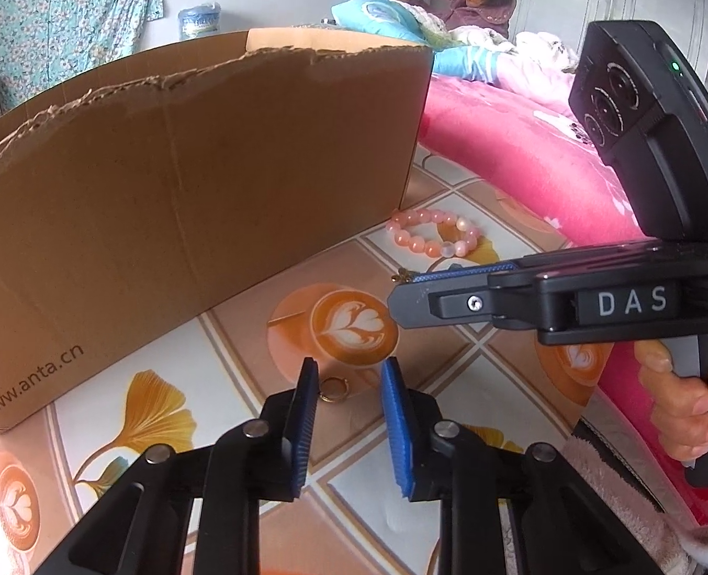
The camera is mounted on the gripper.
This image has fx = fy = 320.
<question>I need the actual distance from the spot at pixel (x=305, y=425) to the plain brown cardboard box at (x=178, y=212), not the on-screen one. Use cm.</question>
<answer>8.5 cm.</answer>
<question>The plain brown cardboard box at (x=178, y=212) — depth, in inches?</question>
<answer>4.0 in.</answer>
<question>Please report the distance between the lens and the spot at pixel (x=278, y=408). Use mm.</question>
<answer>90 mm.</answer>
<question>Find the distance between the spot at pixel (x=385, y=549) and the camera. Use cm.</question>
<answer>8.4 cm.</answer>
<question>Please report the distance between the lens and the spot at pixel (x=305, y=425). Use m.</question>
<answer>0.085 m.</answer>
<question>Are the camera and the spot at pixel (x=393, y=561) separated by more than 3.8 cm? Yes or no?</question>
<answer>Yes.</answer>
